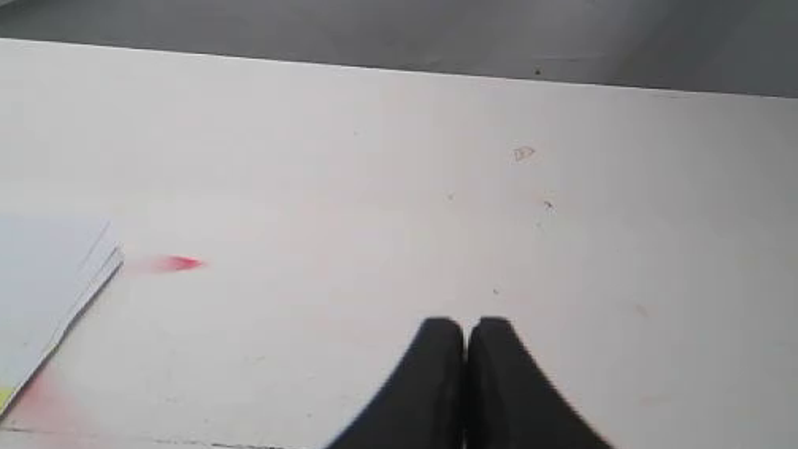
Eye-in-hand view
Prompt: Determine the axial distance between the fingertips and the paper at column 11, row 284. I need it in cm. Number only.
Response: 26.5

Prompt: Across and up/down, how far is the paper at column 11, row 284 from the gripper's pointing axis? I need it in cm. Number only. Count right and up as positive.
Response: [-22.5, -11.0]

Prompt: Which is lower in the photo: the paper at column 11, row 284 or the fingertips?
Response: the fingertips

